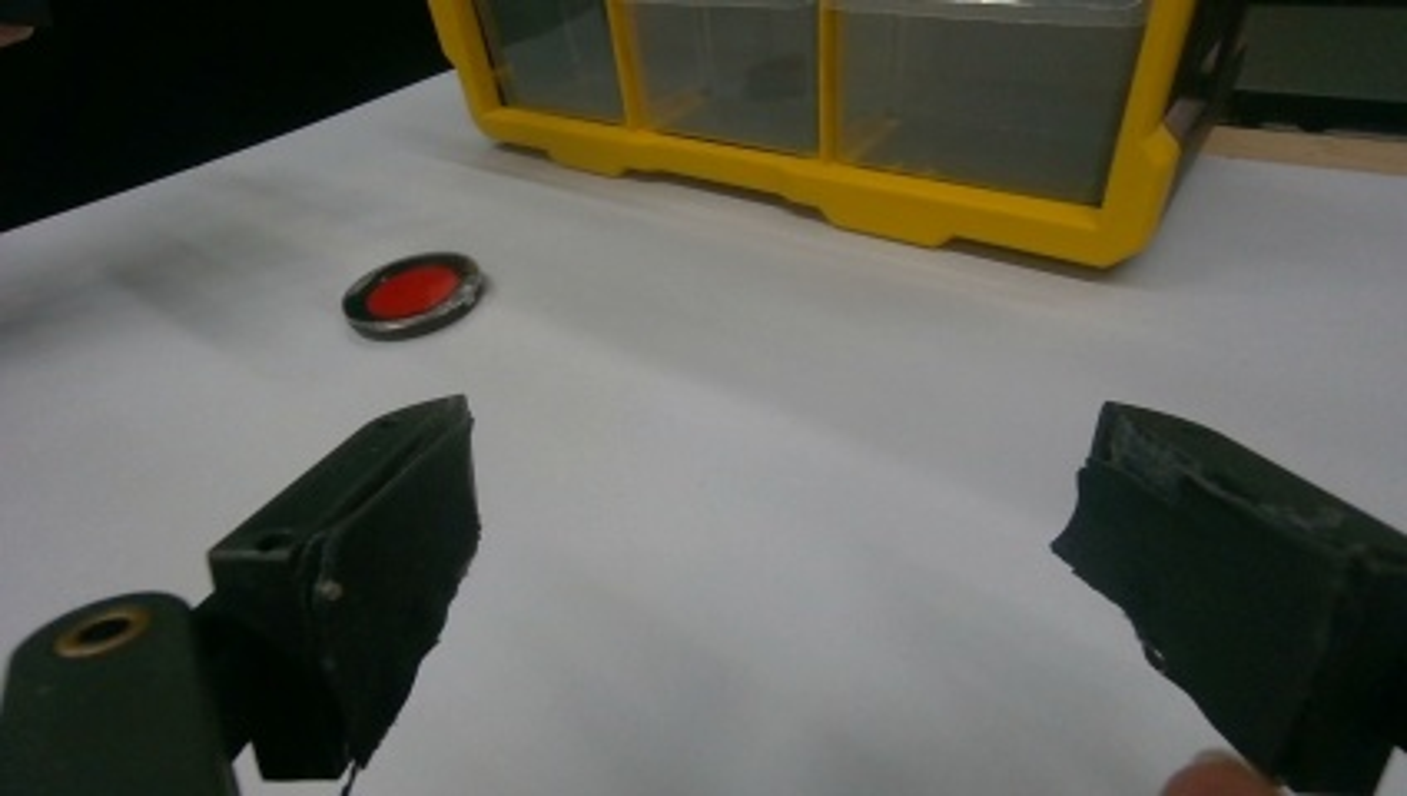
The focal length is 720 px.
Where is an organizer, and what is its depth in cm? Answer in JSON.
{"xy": [973, 121], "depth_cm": 28.1}
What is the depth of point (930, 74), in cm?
28.0
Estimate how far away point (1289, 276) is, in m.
0.264
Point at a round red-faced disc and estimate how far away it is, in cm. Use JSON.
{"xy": [416, 293], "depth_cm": 31.7}
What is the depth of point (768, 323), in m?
0.282
